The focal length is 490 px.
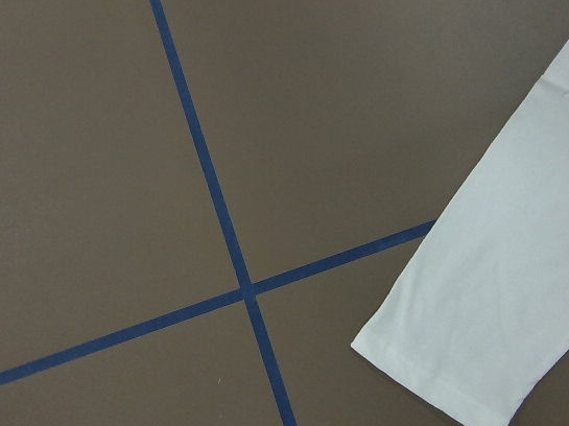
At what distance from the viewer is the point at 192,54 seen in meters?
0.462

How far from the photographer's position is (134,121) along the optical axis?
0.447 m

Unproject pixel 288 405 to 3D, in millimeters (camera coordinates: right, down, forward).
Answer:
(3, 151, 380)

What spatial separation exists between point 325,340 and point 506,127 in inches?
9.70

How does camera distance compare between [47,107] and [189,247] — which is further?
[47,107]

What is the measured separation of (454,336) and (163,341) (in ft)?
0.770

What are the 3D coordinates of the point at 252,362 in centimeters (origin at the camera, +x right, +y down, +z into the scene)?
(-2.6, 12.0, 38.9)

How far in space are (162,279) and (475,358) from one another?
26.2cm

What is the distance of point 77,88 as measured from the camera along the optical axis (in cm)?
45.8

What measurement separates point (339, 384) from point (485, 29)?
350 millimetres

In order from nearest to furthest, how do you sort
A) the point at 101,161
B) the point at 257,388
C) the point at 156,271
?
the point at 257,388 < the point at 156,271 < the point at 101,161

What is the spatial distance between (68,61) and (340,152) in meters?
0.274

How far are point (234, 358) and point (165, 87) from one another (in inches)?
9.95

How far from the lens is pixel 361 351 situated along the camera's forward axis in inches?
15.25

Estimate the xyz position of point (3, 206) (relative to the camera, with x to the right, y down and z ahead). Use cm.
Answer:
(-24.8, -0.6, 43.2)

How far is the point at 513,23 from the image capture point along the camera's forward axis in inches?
17.93

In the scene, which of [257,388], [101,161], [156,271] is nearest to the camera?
[257,388]

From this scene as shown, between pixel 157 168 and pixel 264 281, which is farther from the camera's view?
pixel 157 168

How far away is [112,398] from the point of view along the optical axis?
1.270 ft

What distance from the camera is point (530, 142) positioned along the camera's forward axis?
42.4 cm

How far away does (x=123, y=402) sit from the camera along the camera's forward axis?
1.267 ft

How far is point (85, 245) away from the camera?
420 mm
